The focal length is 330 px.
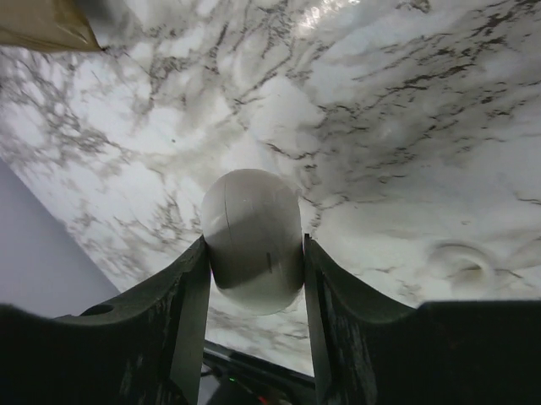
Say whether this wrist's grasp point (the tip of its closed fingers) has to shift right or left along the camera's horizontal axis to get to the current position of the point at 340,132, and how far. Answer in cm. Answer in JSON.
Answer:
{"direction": "right", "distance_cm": 3.6}

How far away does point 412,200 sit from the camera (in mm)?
148

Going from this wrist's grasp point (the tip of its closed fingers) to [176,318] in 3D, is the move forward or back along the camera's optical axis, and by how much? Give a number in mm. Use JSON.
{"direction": "back", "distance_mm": 54}

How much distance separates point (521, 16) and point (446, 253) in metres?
0.10

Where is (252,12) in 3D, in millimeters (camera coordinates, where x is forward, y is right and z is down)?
(136, -8, -79)

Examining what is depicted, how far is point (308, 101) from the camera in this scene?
147mm

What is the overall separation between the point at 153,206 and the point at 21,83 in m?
0.17

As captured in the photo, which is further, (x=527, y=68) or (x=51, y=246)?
(x=51, y=246)

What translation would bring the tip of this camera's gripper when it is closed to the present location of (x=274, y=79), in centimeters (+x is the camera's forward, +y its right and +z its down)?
(0.1, 0.7, -7.6)

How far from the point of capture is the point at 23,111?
34.3 centimetres

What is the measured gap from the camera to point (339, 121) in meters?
0.14

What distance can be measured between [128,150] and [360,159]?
0.20 metres

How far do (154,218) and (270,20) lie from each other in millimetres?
234

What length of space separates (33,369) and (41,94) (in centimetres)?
32.7

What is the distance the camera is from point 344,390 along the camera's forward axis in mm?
79

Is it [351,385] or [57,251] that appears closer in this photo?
[351,385]

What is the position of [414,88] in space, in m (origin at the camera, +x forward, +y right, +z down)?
(0.119, 0.051, -0.042)

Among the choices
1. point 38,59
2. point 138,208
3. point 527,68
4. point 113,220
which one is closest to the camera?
point 527,68

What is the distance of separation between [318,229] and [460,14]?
12.4 centimetres

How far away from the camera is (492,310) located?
0.03m

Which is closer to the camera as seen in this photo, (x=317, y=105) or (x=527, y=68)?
(x=527, y=68)

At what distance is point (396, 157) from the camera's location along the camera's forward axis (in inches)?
5.48

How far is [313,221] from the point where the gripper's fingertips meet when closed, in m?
0.05

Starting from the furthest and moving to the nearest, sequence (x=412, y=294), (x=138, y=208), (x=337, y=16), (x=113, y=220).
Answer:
(x=113, y=220), (x=138, y=208), (x=412, y=294), (x=337, y=16)

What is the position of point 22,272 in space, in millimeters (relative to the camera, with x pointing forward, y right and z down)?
(539, -411, 112)

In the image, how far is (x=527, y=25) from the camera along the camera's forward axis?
93 mm

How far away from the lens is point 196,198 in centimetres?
25.1
